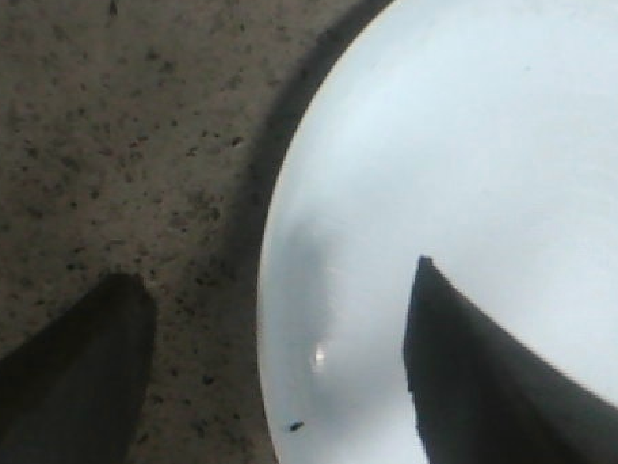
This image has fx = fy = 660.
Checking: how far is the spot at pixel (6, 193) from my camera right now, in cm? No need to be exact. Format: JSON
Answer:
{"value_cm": 14}
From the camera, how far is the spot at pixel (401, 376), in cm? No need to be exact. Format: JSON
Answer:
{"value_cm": 16}
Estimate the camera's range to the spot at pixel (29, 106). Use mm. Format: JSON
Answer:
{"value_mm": 144}
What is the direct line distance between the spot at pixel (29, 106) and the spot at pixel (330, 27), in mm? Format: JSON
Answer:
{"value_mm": 74}
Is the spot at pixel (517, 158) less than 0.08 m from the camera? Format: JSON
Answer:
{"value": false}
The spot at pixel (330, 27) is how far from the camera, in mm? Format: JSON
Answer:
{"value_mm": 165}
